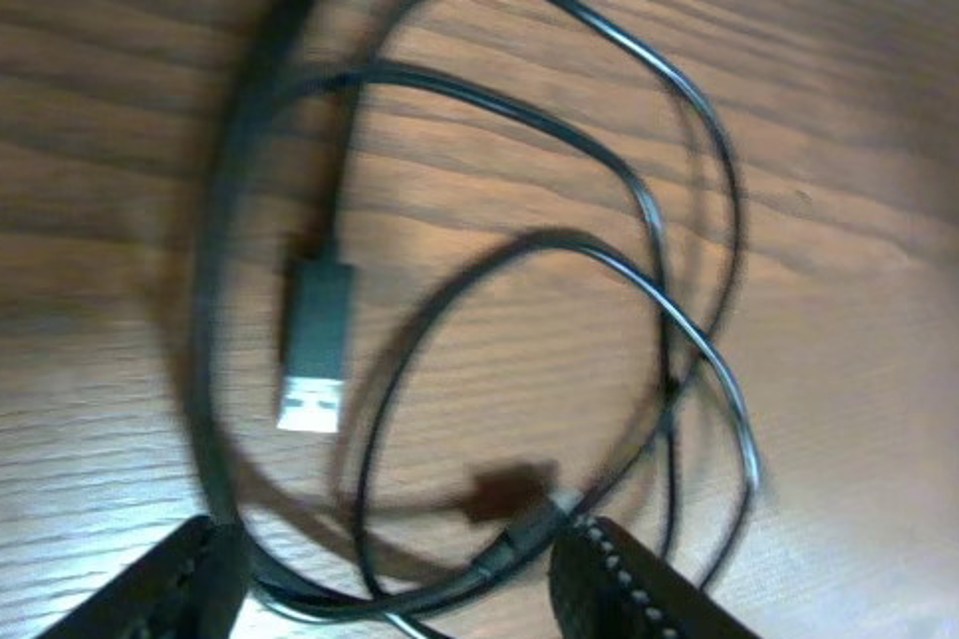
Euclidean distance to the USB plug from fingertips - 7 centimeters.
